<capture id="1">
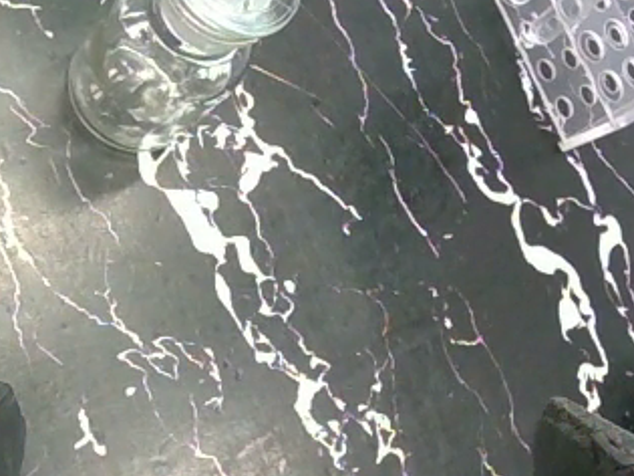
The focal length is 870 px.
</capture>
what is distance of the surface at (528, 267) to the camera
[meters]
0.385

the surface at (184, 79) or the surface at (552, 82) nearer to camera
surface at (184, 79)

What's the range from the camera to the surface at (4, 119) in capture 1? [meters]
0.281

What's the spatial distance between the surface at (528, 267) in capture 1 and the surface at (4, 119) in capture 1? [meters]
0.225

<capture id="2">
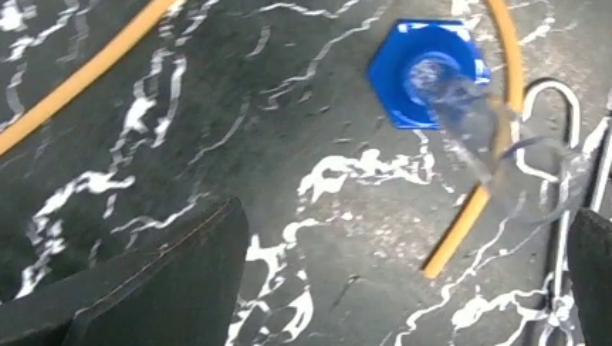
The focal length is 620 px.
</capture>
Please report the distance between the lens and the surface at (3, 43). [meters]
0.294

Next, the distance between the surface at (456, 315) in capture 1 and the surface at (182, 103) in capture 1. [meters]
0.149

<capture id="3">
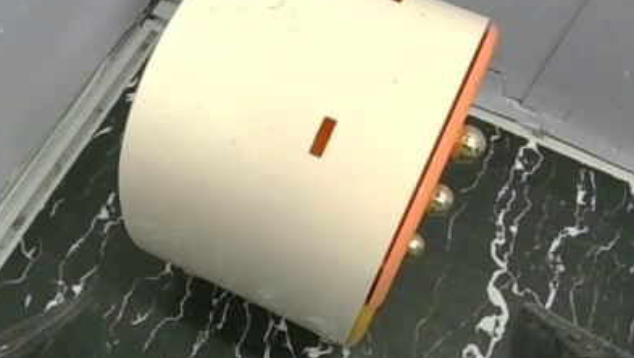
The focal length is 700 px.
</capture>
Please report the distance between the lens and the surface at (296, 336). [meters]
0.568

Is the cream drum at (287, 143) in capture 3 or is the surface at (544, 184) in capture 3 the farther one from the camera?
surface at (544, 184) in capture 3

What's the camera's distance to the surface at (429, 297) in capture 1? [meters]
0.353

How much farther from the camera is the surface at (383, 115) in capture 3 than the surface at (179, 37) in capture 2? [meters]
0.089

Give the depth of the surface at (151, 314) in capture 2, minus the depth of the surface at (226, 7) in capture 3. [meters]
-0.304

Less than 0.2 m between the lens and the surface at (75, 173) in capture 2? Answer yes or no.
no

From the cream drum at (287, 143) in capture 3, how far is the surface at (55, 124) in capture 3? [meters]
0.367

